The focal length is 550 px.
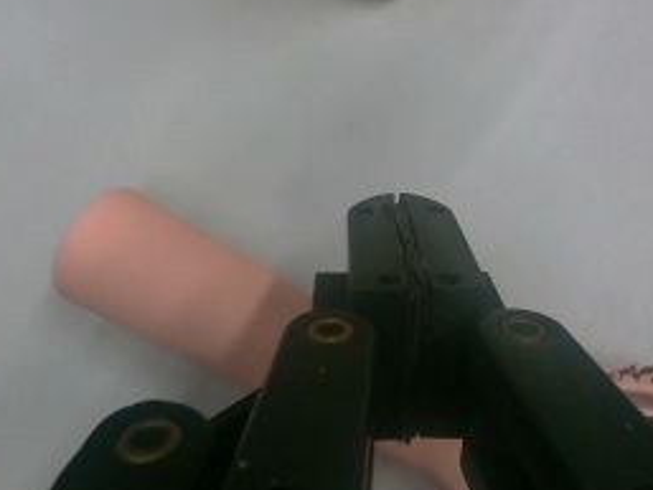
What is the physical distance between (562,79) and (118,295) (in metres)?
0.137

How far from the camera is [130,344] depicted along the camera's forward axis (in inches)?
5.67

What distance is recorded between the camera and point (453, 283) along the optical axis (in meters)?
0.079

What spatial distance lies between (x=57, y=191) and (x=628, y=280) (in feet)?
0.522

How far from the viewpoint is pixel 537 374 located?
0.198 feet

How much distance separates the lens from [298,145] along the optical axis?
160mm

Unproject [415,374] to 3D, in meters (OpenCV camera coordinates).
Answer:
(0.012, 0.018, 0.076)

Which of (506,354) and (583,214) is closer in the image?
(506,354)

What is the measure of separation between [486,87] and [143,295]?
113mm

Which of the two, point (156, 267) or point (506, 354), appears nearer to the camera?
point (506, 354)

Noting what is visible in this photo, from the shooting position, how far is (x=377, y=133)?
0.160 meters

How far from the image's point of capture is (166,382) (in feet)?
0.460

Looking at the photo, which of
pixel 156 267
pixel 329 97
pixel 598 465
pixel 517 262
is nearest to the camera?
pixel 598 465

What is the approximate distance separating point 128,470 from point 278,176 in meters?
0.113

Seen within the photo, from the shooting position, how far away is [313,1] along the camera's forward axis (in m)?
0.177

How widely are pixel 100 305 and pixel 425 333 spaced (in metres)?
0.084

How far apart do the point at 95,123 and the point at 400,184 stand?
9.4cm

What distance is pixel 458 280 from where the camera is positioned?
0.259ft

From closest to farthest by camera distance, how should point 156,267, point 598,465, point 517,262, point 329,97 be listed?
point 598,465, point 156,267, point 517,262, point 329,97

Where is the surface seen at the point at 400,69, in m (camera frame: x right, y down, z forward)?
(0.023, -0.054, 0.166)

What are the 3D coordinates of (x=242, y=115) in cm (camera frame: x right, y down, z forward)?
(-2.5, -3.9, 16.5)

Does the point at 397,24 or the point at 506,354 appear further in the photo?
the point at 397,24

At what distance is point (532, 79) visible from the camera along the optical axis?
162 mm
